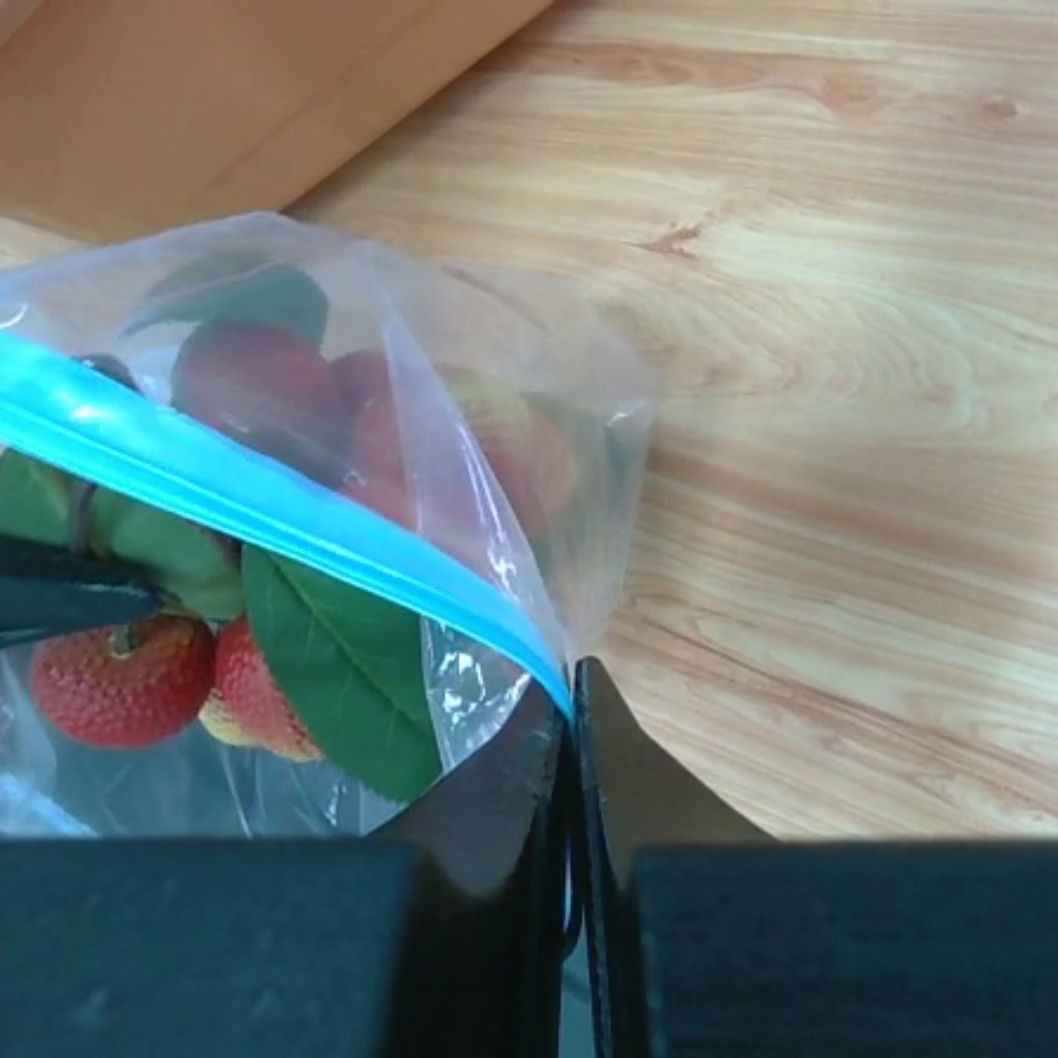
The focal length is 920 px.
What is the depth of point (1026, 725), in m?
0.271
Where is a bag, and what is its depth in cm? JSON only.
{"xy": [358, 557], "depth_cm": 12.2}
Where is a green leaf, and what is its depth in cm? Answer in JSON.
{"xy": [342, 649], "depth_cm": 15.9}
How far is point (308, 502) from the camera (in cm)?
12.2
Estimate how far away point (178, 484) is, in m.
0.117
